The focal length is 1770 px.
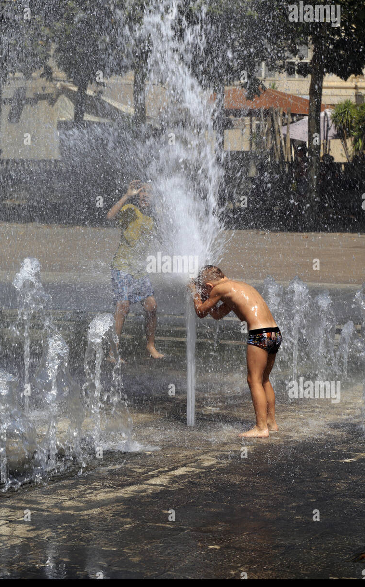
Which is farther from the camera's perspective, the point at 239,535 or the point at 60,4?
the point at 60,4

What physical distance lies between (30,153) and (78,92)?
10895 mm

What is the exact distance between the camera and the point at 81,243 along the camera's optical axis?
38.5m

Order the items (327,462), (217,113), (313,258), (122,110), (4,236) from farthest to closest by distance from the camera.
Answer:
(122,110) > (217,113) > (4,236) > (313,258) > (327,462)

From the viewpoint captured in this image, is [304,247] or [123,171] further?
[123,171]

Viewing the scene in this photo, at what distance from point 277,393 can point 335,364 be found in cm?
226

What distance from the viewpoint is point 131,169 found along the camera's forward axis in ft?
173

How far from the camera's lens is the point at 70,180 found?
187 feet

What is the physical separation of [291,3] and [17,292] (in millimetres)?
20964

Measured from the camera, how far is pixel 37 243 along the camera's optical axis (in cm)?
3801

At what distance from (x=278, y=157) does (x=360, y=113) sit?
15.3 ft

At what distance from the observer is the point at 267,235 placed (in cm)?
4298

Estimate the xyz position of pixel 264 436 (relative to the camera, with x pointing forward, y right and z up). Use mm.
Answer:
(11561, 533, -935)

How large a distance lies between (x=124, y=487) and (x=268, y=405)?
2.64m

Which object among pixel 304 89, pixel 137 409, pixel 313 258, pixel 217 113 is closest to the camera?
pixel 137 409

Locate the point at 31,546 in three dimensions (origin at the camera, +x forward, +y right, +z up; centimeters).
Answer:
(770, -66, -110)

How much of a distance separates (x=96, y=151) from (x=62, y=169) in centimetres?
327

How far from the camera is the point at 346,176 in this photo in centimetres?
5167

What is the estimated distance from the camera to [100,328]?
13794 mm

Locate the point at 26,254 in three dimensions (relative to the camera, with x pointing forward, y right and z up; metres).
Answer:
(34.39, -3.04, 0.75)

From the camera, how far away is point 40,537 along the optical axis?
797cm

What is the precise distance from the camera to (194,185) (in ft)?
109

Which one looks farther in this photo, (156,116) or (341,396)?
(156,116)
